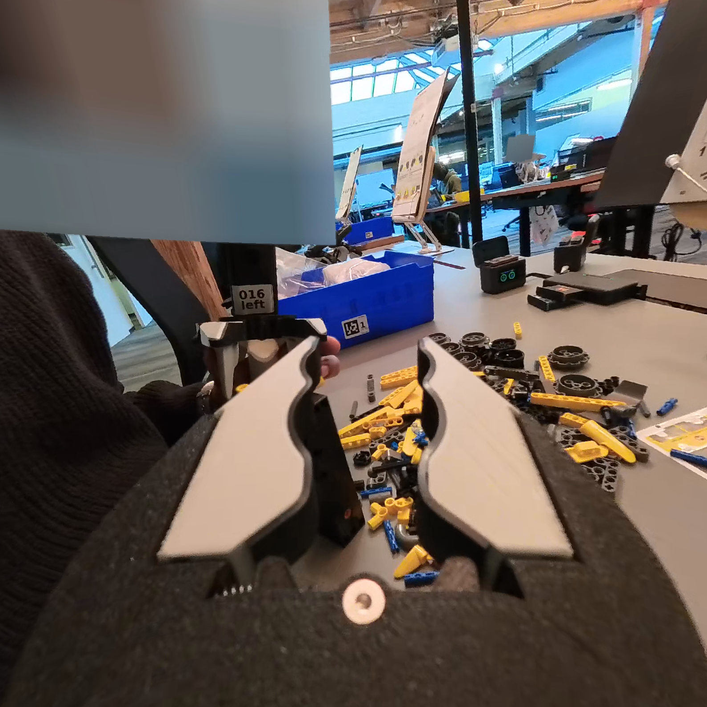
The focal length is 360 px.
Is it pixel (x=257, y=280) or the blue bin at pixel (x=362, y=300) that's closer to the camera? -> I'd say pixel (x=257, y=280).
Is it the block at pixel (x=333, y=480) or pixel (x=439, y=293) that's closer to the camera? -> I'd say the block at pixel (x=333, y=480).
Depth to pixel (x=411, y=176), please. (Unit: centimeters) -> Depth: 137.1 centimeters.
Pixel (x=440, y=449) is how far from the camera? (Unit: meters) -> It's roughly 0.081 meters from the lens.
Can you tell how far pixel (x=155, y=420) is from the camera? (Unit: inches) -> About 15.4 inches from the camera.
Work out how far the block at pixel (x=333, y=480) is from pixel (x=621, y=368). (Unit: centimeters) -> It comes to 31.6 centimeters.
